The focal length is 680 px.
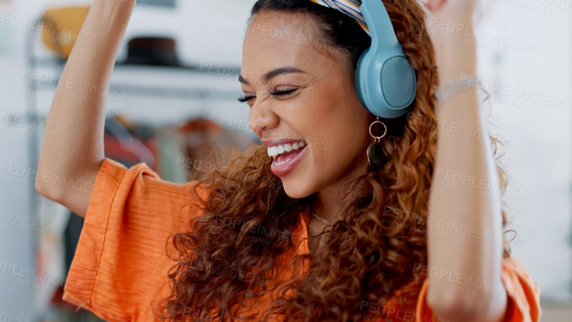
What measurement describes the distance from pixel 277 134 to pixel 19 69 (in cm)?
200

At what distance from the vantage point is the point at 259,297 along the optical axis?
41.5 inches

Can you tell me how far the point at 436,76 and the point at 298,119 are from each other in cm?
21

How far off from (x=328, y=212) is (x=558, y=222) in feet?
9.94

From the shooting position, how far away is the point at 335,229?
107 cm

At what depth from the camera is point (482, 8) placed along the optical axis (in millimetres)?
764

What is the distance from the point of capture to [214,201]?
120cm

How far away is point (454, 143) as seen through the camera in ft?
2.46

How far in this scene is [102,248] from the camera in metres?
1.14

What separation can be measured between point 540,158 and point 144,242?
2985 millimetres

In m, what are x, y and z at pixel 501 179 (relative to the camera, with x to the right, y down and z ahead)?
(0.33, 0.03, 1.05)

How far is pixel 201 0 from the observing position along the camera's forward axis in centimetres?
314

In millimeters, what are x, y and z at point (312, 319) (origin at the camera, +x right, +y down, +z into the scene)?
(37, 224, 960)

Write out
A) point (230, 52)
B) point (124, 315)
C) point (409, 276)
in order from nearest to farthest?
point (409, 276), point (124, 315), point (230, 52)

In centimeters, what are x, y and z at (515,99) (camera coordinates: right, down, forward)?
(118, -32, 352)

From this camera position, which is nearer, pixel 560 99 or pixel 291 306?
pixel 291 306

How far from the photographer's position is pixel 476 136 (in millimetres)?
746

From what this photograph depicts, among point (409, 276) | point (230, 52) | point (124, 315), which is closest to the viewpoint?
point (409, 276)

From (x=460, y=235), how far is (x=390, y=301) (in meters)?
0.25

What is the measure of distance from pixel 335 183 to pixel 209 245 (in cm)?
23

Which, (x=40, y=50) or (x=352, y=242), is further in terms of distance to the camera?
(x=40, y=50)

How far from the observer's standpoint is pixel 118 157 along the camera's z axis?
237cm

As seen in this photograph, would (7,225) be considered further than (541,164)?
No
